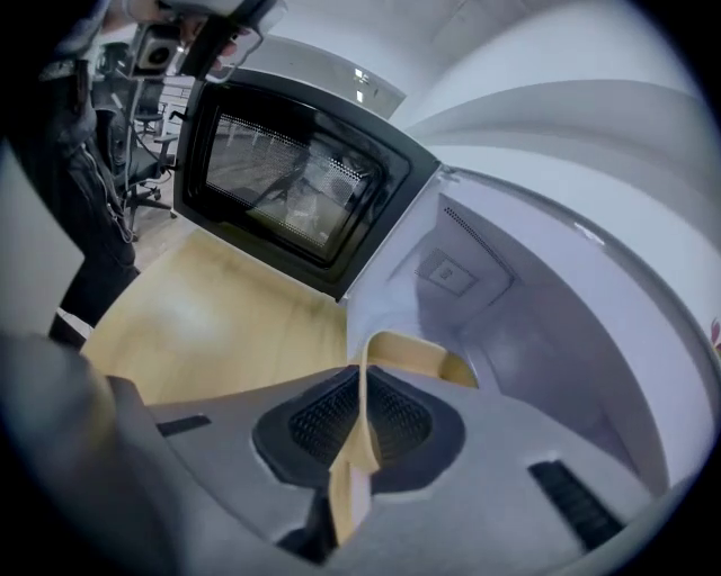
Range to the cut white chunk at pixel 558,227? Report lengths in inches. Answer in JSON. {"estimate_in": null}
